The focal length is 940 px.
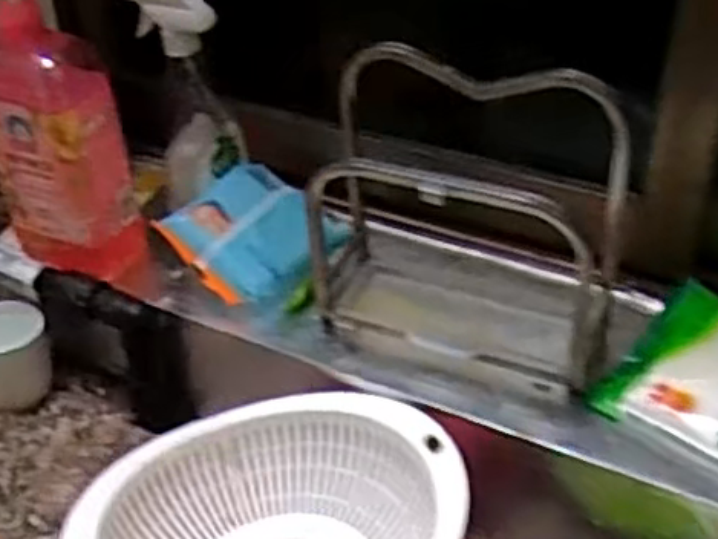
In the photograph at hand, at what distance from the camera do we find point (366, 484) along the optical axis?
2.473 ft

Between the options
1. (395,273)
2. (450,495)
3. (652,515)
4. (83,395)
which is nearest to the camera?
(450,495)

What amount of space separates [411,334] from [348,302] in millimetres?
62

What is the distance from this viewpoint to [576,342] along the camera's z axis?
27.24 inches

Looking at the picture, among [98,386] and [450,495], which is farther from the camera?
[98,386]

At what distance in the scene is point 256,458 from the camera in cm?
76.7

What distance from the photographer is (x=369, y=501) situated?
75.1 cm

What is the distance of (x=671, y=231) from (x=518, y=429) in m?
0.212

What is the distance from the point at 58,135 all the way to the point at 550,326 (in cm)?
42.1

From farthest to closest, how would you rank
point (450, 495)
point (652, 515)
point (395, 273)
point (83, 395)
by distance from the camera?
point (83, 395)
point (395, 273)
point (652, 515)
point (450, 495)

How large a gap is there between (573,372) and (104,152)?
420 mm

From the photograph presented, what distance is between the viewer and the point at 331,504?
2.492 ft

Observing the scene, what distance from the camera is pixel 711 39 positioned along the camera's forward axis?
0.671m

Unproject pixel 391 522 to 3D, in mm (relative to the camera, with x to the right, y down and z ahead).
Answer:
(25, 198, 737)

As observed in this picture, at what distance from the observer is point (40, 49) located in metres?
0.745

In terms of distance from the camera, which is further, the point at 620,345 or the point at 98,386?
the point at 98,386

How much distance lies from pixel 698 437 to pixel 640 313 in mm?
129

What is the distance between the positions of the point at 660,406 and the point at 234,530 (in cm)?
34.0

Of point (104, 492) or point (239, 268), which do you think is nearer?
point (104, 492)

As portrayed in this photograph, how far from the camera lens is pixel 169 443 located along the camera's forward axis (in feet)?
2.391

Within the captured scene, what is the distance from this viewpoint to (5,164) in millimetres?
804

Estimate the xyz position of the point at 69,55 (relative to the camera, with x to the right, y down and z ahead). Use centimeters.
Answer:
(-23.6, -17.5, 76.5)

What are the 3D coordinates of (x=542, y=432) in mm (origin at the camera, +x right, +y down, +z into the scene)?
(134, 119, 693)
